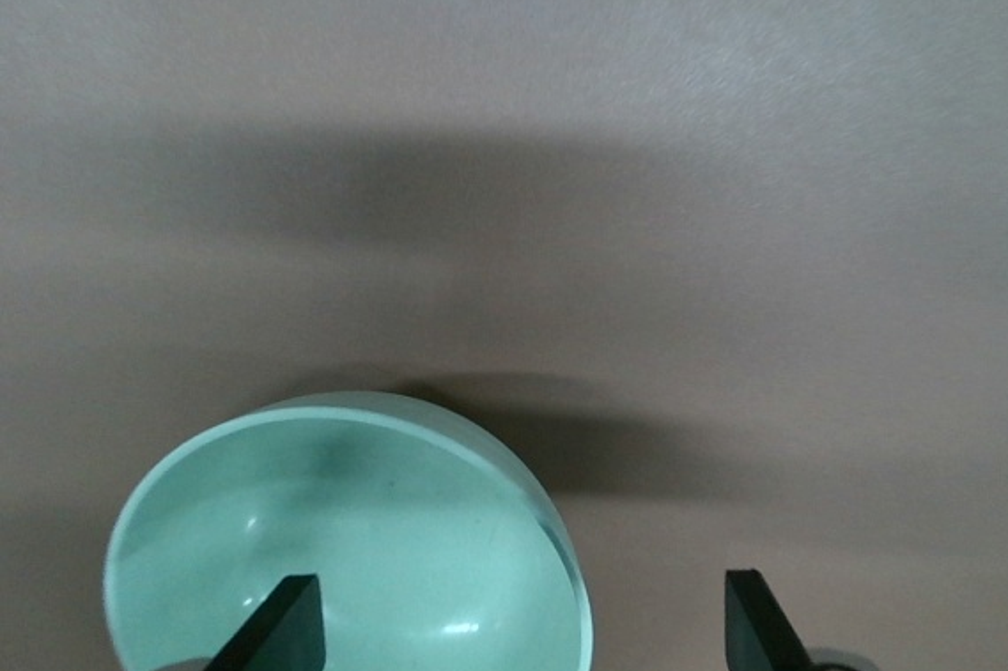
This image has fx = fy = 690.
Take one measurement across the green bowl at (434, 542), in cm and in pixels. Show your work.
Actual size ~ 13.1 cm
Edges: (105, 573), (580, 573)
Size in pixels = 580 - 105 = 475 px
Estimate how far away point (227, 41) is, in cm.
19.1
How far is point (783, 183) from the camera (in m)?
0.195
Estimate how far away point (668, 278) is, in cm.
20.4
